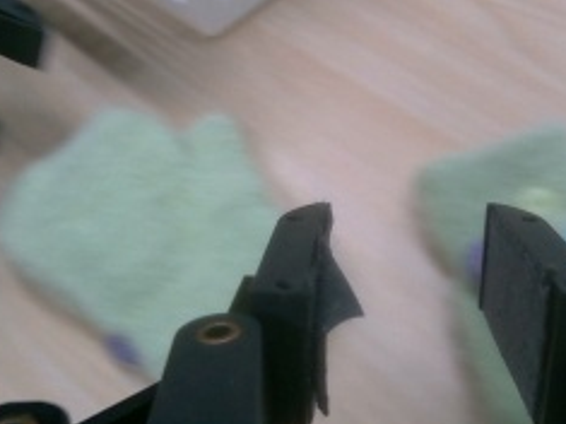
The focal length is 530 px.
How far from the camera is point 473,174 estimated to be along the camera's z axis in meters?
0.166

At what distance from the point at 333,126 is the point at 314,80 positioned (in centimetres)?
2.7

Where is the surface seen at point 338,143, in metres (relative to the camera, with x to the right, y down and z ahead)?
(0.021, -0.026, 0.197)

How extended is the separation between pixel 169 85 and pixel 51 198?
0.069 m

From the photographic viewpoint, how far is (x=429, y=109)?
196 mm

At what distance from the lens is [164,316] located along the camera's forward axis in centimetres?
17.1

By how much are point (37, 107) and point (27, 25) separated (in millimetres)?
58

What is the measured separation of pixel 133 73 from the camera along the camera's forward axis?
245 mm

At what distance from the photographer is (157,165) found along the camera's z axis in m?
0.196

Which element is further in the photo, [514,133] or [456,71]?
[456,71]

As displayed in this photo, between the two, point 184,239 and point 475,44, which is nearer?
point 184,239

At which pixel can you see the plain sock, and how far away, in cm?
(138, 222), 18.7 cm

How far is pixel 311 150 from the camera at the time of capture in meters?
0.199

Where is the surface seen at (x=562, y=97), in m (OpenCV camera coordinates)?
(0.105, -0.043, 0.184)

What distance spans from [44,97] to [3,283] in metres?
0.092

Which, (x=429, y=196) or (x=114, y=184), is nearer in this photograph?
(x=429, y=196)

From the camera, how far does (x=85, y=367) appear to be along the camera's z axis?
0.570 feet

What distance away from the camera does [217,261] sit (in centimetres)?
17.4
